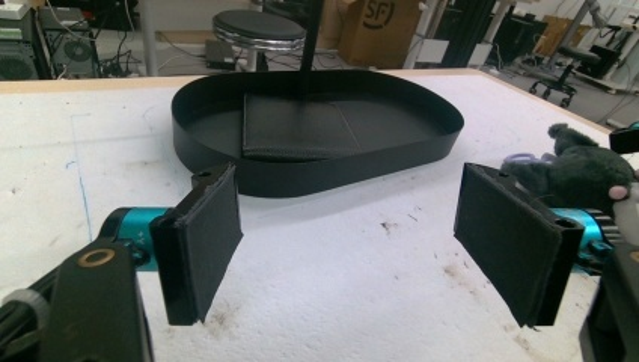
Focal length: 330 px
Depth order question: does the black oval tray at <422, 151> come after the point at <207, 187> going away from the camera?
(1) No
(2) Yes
2
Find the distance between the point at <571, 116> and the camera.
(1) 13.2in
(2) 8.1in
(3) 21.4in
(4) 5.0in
3
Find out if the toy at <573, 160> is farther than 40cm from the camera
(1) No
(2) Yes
1
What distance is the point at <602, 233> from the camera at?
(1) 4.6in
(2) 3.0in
2
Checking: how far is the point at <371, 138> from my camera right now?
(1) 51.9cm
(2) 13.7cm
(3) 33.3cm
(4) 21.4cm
3
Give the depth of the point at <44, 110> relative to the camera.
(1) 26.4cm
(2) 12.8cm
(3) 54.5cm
1
